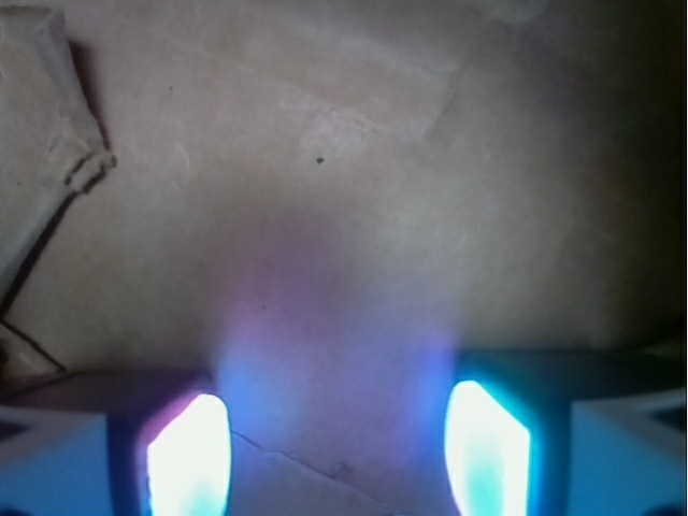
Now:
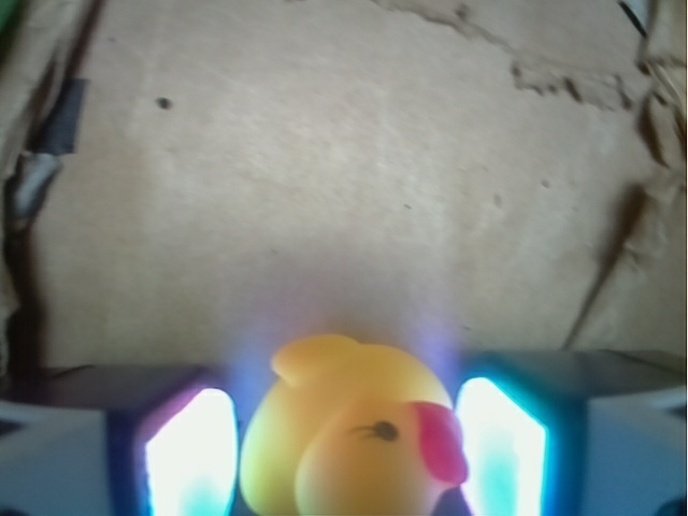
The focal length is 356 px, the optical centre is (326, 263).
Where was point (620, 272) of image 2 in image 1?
out of view
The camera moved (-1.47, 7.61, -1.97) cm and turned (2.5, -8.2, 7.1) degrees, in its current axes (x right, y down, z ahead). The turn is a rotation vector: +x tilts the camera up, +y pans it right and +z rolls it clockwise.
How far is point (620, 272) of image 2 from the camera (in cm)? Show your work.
In image 1: out of view, so can't triangulate
Depth by eye ≈ 5.8 cm
